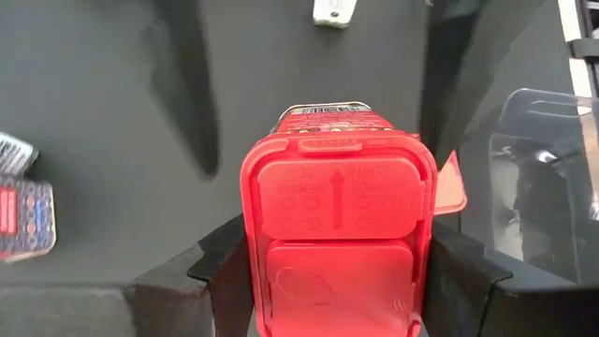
(1) which is nearer, point (x=95, y=139) or point (x=431, y=316)
Reply in plain English.
Solution: The nearer to the camera, of point (x=95, y=139) and point (x=431, y=316), is point (x=431, y=316).
(2) Give me the range from the camera to point (x=126, y=271). (Unit: centimeters) Reply in plain English.
Solution: By my estimate, point (x=126, y=271) is 27.6 cm from the camera.
(3) what is distance of point (x=349, y=63) to the camera
(Unit: centimeters) Reply in plain English.
Solution: Point (x=349, y=63) sits 34.5 cm from the camera.
(4) Can you measure point (x=280, y=235) to point (x=454, y=86) (centimeters)? Reply in plain English.
Solution: The Euclidean distance from point (x=280, y=235) to point (x=454, y=86) measures 6.8 cm.
(5) what is distance of point (x=219, y=254) to the camera
(Unit: centimeters) Reply in plain English.
Solution: The range from the camera to point (x=219, y=254) is 7.0 cm.
(6) What is the depth value of point (x=454, y=86) (centimeters)? Reply in plain English.
Solution: The camera sees point (x=454, y=86) at a depth of 9.1 cm.
